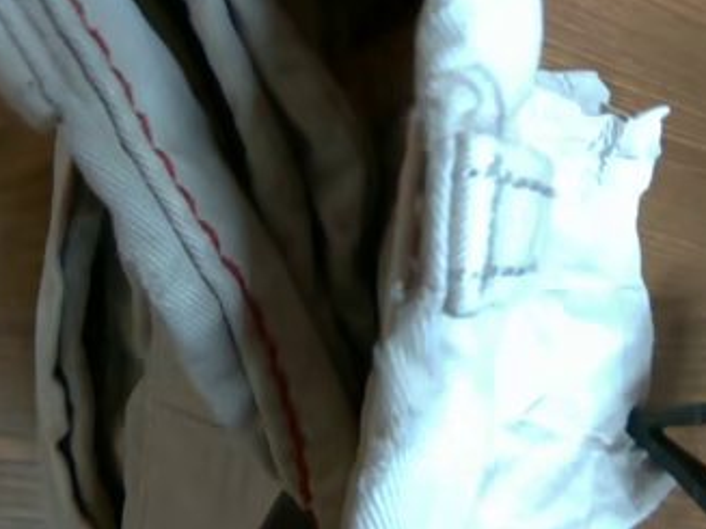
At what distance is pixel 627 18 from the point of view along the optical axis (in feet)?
1.40

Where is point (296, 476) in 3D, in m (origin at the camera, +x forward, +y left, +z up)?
(0.092, 0.007, -0.028)

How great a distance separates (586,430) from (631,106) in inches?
7.83

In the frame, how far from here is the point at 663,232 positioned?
44.2 cm

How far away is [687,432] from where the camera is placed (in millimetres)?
443

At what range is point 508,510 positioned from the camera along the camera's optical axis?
1.199ft

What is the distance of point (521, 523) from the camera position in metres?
0.37

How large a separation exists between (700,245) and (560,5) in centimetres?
18.2

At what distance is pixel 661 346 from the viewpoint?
0.44 m

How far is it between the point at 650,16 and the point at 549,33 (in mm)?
85

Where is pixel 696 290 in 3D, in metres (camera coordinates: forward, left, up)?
(0.454, -0.224, -0.017)

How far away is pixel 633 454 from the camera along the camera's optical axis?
1.325 feet

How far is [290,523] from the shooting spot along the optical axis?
7.6 centimetres

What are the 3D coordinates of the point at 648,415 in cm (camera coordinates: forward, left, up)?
(38.9, -16.5, -8.4)

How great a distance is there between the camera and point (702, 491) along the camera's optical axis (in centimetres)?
36.0
